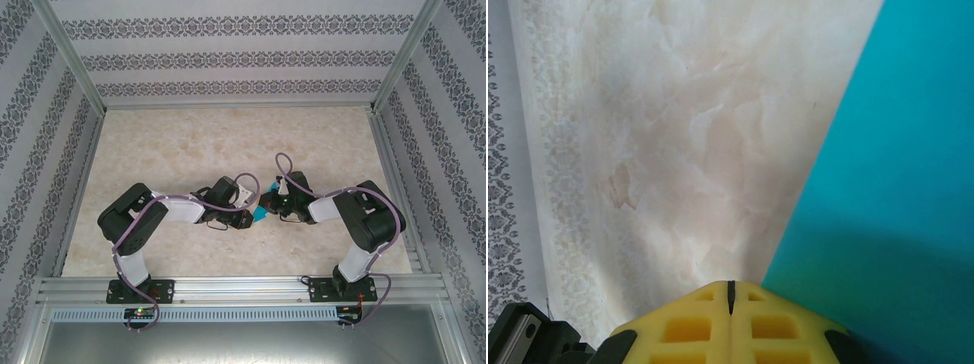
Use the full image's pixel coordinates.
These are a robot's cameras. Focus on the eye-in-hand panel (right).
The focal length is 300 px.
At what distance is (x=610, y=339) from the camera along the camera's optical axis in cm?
6.1

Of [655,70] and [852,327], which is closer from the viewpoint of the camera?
[852,327]

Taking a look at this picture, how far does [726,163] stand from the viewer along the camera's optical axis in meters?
0.10

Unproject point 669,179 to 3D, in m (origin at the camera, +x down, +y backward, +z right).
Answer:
(-0.003, -0.131, -0.027)

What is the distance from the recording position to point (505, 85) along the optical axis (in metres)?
0.59

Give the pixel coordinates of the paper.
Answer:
(898,190)

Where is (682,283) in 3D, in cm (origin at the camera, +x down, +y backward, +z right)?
(4.4, -13.3, -2.2)

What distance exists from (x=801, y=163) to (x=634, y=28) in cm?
11.5

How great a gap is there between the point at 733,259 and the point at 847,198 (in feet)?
0.16

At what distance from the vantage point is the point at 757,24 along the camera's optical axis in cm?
8.0

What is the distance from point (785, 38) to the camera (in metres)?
0.07

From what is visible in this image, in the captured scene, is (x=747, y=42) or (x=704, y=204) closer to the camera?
(x=747, y=42)

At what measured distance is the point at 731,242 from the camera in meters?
0.10

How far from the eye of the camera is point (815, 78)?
0.07m

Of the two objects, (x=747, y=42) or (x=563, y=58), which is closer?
(x=747, y=42)

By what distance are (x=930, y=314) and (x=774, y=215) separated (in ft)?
0.14

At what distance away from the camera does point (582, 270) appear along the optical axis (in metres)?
0.30

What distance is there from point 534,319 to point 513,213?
1.884 feet
